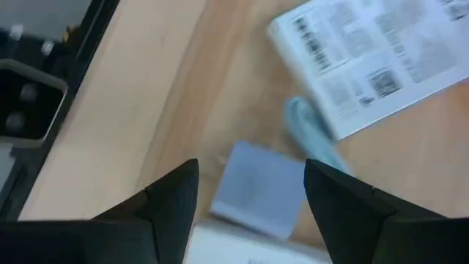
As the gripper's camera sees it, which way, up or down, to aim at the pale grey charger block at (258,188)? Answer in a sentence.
Move down in the image.
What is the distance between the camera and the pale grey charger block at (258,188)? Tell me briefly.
Roughly 0.12 meters from the viewpoint.
